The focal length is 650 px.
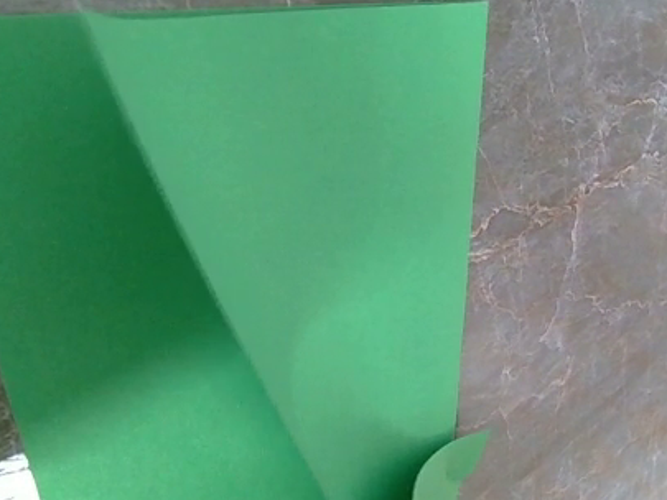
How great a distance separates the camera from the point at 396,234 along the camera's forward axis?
12.9 cm

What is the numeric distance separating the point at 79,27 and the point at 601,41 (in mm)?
122

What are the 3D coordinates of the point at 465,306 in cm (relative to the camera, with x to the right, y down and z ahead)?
(3.1, 1.4, 15.2)

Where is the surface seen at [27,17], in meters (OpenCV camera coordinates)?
(-0.036, -0.027, 0.081)

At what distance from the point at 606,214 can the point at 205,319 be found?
12.6cm

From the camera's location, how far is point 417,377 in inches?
5.78

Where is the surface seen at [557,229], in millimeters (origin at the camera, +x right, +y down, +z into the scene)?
(59, -5, 168)

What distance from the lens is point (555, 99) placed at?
15.1cm

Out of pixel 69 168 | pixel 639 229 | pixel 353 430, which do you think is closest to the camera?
pixel 69 168

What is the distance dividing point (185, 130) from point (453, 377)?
93 millimetres

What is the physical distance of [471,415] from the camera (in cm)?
16.8

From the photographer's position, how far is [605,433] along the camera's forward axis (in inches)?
9.08

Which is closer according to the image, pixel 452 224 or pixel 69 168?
pixel 69 168

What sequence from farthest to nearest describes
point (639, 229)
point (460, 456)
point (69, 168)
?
point (639, 229), point (460, 456), point (69, 168)

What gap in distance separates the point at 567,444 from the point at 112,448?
163 millimetres

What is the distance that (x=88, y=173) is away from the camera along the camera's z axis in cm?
8.9

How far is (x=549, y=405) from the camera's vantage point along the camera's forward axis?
0.194 metres

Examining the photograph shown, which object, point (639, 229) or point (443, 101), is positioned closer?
point (443, 101)

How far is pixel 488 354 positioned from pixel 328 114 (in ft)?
0.275

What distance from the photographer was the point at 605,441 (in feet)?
0.764

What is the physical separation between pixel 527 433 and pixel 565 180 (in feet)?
0.259

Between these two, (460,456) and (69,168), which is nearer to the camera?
(69,168)

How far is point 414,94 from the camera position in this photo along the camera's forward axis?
0.121m
